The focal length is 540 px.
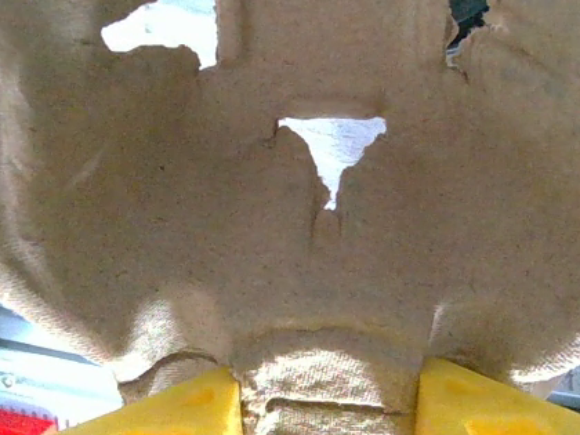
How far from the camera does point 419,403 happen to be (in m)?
0.080

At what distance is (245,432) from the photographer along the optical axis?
86 millimetres

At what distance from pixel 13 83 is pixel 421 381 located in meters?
0.072

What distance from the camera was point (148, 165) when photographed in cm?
10.0

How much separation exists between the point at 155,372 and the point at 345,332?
0.035 meters

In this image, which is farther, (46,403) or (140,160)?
(46,403)

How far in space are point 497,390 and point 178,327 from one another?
5.2 cm

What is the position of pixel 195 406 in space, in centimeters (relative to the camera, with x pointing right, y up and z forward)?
(-1.3, -2.6, 7.8)

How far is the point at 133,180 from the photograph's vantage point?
0.318 feet

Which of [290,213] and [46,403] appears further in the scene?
[46,403]

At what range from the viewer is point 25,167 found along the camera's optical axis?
0.078 meters

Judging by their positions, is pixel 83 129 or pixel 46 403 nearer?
pixel 83 129

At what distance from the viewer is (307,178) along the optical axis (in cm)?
10.2

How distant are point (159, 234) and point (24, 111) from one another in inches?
1.24

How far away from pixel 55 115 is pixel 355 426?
6.6 cm

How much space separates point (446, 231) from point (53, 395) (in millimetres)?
466

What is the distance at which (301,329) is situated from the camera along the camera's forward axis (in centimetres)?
8.6

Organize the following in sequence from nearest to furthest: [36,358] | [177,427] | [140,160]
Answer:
[177,427], [140,160], [36,358]

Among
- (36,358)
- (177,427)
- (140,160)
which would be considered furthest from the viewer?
(36,358)

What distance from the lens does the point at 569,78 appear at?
7.4cm

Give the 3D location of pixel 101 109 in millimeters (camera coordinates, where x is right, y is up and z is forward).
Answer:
(-30, 17, 88)

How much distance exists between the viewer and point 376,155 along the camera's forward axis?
105 mm

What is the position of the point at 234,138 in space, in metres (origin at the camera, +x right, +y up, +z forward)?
(-0.011, 0.016, 0.110)
